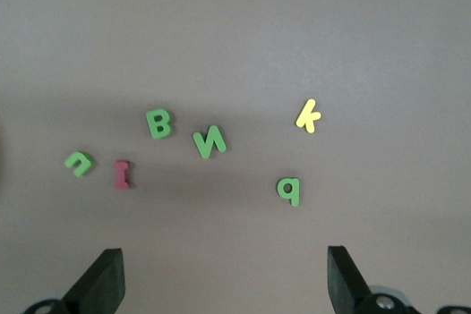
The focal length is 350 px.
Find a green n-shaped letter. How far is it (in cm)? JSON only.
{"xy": [214, 138], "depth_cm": 38.7}
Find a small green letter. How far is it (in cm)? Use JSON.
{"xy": [287, 187], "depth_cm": 39.7}
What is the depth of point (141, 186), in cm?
40.1
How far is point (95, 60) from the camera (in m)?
0.387
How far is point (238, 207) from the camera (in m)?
0.402
